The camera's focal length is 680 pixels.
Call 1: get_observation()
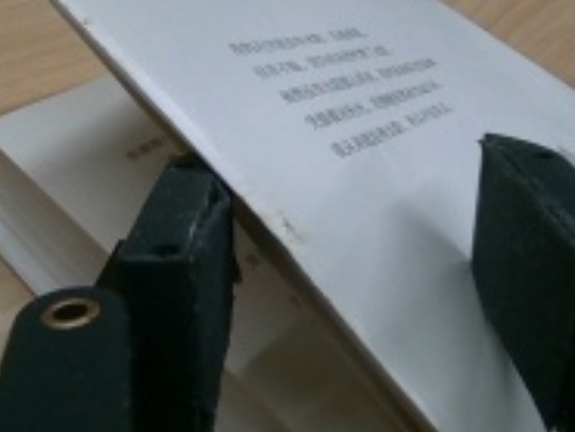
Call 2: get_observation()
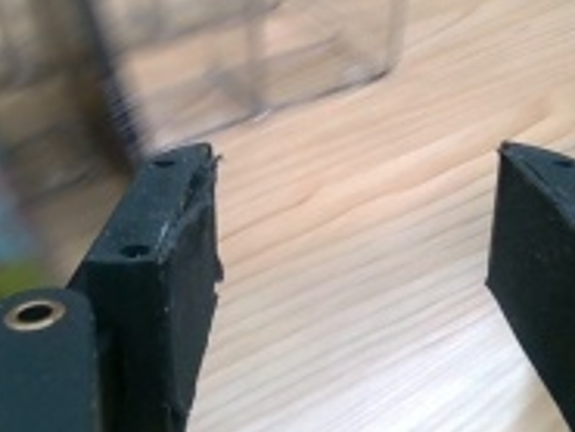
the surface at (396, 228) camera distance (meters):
0.255
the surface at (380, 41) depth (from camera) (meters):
0.336
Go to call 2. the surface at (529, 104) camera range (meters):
0.319
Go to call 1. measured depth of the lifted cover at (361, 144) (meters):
0.114
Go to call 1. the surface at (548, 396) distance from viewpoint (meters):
0.077
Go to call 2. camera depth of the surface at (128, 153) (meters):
0.222
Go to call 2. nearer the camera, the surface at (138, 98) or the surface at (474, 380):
surface at (474, 380)
